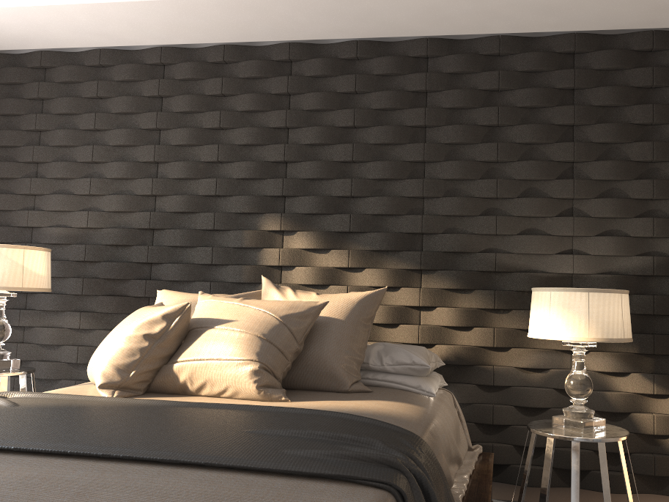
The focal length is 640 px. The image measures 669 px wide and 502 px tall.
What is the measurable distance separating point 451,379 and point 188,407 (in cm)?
161

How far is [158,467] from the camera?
165 centimetres

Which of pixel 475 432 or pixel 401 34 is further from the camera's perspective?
pixel 401 34

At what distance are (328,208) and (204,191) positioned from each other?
0.76 m

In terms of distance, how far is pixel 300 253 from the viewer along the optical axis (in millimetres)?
3657

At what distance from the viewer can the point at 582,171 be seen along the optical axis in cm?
331

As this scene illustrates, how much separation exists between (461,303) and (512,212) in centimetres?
55

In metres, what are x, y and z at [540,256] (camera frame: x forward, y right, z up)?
(3.33, 1.09, -0.03)

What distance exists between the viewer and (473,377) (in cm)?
335

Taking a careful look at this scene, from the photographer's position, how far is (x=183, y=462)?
5.42 feet

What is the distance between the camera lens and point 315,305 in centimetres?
281

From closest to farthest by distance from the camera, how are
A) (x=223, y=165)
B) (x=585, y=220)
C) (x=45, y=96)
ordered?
(x=585, y=220) → (x=223, y=165) → (x=45, y=96)

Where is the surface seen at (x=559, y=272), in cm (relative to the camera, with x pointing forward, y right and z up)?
(328, 117, -12)

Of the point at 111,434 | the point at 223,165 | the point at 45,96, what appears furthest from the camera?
the point at 45,96

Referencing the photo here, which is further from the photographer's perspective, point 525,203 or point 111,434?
point 525,203

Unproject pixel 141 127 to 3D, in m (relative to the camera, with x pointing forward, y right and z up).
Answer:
(3.98, -1.15, 0.74)

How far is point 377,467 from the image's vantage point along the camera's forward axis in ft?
5.47

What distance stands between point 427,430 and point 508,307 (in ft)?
3.93

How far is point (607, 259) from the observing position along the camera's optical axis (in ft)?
10.6

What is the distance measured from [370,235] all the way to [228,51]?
4.55 feet

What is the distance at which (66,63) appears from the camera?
4155 millimetres

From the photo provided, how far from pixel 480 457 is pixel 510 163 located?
1.53 metres

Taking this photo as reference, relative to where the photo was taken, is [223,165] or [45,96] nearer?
[223,165]
